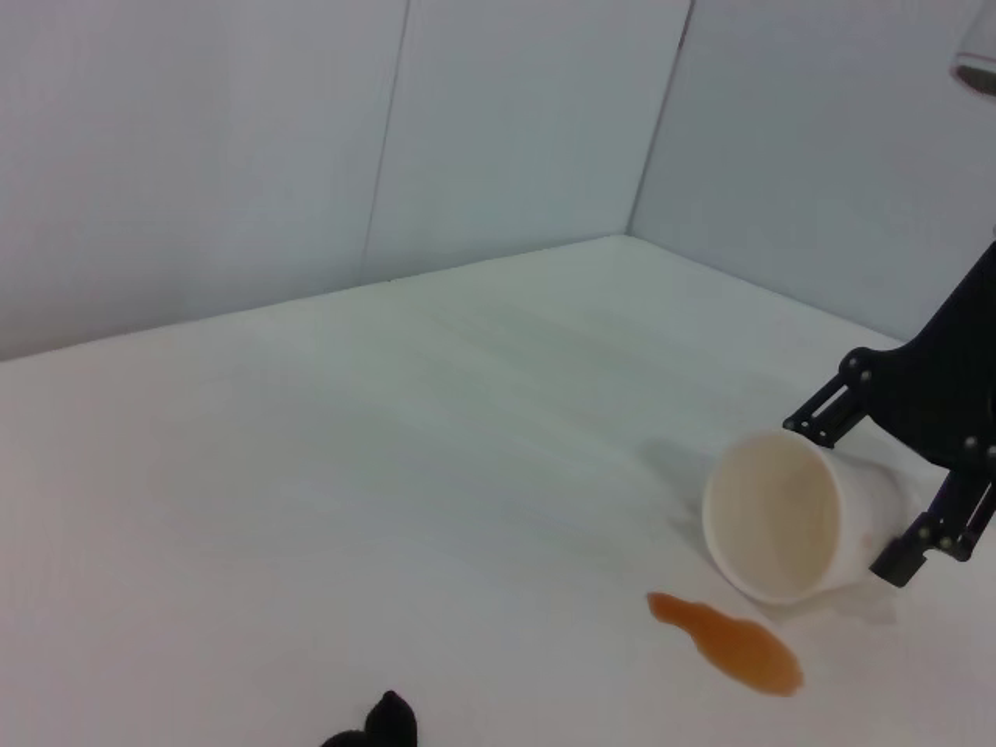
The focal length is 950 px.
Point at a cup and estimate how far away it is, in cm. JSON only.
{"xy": [800, 514], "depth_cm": 39.8}
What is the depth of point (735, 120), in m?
0.86
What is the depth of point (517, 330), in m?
0.62
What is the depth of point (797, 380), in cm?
68.0
